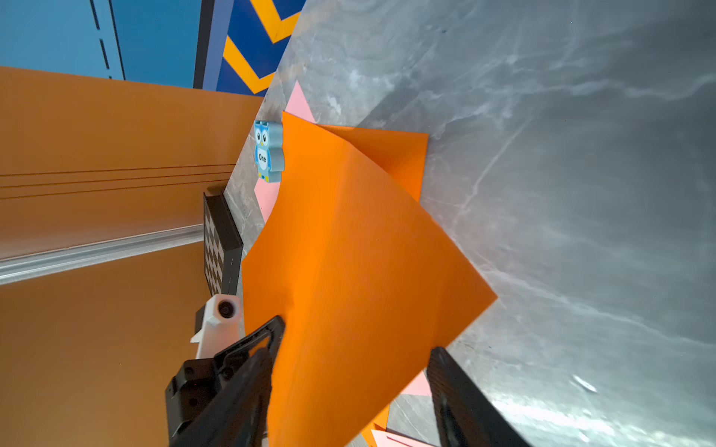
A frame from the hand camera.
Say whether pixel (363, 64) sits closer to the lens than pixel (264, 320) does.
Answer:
yes
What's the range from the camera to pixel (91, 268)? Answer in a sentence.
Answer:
Pixel (91, 268) lies at roughly 66.6 centimetres from the camera.
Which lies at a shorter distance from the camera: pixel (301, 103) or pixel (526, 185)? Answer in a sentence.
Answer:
Out of pixel (301, 103) and pixel (526, 185), closest to the camera is pixel (526, 185).
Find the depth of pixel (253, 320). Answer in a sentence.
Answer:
Pixel (253, 320) has a depth from the camera of 26.7 centimetres.
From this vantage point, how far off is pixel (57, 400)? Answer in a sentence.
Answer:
The depth of pixel (57, 400) is 57.6 centimetres.
